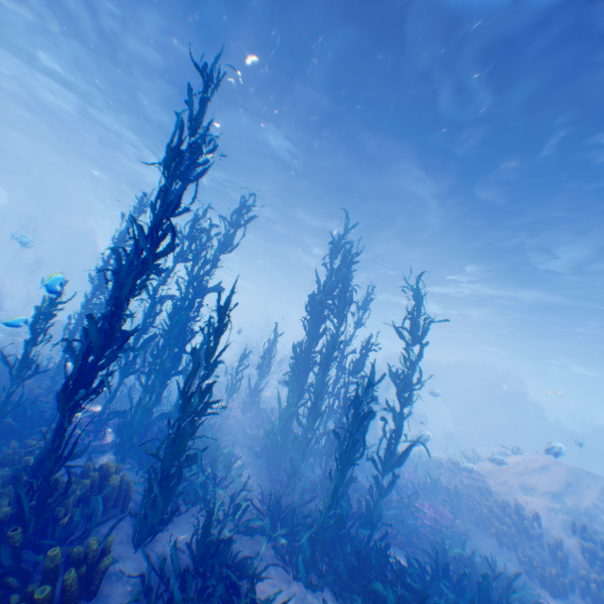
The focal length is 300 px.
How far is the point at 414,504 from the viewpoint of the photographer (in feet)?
33.0

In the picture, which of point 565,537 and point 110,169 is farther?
point 110,169

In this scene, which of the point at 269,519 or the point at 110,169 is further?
the point at 110,169

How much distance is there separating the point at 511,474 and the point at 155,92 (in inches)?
838

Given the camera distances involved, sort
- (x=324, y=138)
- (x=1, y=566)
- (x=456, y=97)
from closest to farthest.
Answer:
(x=1, y=566) < (x=456, y=97) < (x=324, y=138)

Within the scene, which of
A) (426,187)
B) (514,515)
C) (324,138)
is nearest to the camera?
(514,515)

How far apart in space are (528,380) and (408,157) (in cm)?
5588

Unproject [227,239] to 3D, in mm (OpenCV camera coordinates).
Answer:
(-2309, -1956, 9414)

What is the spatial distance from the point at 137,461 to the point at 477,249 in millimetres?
17793

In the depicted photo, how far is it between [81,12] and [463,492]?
2201 centimetres

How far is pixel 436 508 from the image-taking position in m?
9.78

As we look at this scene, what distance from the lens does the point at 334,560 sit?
5.71m

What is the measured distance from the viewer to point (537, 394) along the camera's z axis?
64.9 meters

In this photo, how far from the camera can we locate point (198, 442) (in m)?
8.64

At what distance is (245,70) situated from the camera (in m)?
10.3

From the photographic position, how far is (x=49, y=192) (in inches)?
1089

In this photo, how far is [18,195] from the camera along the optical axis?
90.8 ft

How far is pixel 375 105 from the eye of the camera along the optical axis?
10.0 metres

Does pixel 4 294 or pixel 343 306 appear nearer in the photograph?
pixel 343 306

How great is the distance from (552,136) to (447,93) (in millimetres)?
3454

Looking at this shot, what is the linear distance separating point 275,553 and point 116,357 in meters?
4.88

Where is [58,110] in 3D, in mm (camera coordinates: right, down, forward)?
(-13428, -10560, 16688)

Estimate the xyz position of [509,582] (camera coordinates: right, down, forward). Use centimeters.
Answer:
(399, 541, 582)
